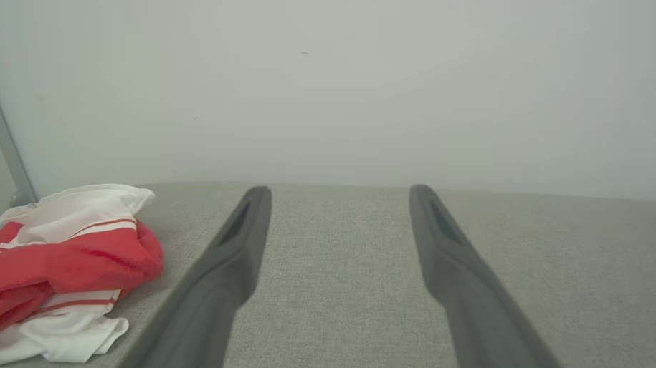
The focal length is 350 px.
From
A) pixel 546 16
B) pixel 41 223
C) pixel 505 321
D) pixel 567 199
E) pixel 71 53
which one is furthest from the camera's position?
pixel 71 53

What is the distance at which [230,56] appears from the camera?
59.6cm

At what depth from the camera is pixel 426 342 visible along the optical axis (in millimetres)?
255

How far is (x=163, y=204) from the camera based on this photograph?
18.17 inches

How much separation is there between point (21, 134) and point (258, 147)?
49.5 centimetres

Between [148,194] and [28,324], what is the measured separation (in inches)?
5.30

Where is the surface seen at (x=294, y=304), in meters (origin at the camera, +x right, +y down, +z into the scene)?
(-0.028, 0.099, 0.292)

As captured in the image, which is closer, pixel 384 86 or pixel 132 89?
pixel 384 86

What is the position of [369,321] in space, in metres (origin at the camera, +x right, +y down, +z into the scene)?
(0.032, 0.107, 0.273)

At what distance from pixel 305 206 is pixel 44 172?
656mm

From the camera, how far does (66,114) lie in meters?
0.687

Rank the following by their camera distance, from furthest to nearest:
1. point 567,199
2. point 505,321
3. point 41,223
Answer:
point 567,199
point 41,223
point 505,321

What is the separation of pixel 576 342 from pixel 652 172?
54.9cm

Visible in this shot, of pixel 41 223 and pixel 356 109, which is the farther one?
pixel 356 109

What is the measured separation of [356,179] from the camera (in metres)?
0.667

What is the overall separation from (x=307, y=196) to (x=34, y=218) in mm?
277

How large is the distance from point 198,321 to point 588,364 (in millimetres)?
280

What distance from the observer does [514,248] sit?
34.5 centimetres

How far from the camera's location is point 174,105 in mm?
650

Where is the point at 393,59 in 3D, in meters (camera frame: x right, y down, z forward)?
(0.107, -0.204, 0.562)

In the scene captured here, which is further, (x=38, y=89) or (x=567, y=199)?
(x=38, y=89)

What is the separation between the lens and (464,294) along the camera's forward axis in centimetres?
7.0

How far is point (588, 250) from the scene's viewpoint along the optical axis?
33.8 cm
